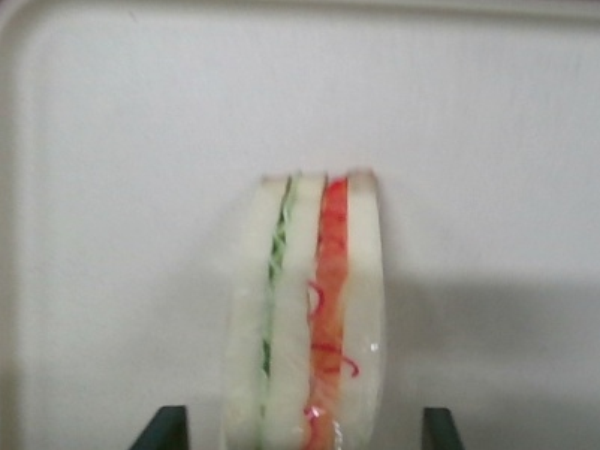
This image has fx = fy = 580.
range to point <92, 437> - 25.0 cm.
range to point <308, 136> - 23.3 cm.
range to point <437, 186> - 23.0 cm.
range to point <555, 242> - 22.7 cm.
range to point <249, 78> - 23.4 cm.
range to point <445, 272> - 23.2 cm.
